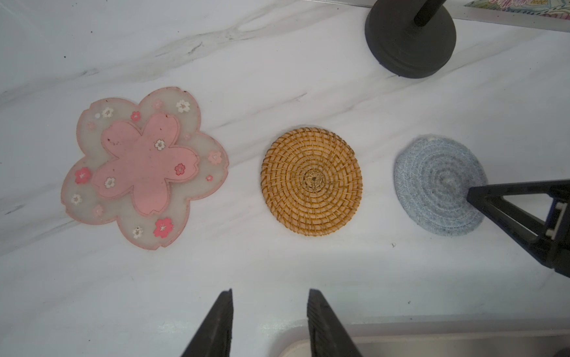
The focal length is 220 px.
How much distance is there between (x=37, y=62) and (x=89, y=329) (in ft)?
0.84

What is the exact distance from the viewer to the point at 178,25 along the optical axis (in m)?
0.25

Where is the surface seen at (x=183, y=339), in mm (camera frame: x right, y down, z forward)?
(-90, 133, 188)

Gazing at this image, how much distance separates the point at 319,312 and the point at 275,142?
0.17 meters

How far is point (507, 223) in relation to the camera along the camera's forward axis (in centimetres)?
21.1

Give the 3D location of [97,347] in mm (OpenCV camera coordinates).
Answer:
(-160, 135, 177)

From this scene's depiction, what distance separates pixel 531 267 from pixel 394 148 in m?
0.19

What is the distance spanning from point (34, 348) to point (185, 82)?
0.853 ft

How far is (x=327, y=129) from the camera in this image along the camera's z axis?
0.824ft

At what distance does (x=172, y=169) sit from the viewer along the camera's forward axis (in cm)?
21.4

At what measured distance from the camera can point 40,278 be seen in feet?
0.59

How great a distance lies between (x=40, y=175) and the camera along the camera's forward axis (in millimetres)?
194

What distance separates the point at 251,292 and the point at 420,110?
27.1 centimetres

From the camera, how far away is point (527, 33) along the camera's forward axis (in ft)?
1.07

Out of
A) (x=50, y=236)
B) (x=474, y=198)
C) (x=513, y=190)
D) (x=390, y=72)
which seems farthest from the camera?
(x=390, y=72)

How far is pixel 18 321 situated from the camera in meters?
0.17

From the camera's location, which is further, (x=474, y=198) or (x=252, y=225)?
(x=474, y=198)

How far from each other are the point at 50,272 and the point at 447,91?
459 mm

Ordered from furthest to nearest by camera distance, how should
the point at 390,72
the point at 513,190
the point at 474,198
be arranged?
the point at 390,72, the point at 474,198, the point at 513,190

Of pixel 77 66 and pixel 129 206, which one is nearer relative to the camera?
pixel 129 206

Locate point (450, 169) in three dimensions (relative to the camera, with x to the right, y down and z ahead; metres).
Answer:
(0.183, -0.009, 0.258)

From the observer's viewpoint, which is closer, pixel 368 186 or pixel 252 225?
pixel 252 225

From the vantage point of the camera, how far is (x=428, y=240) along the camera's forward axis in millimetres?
242
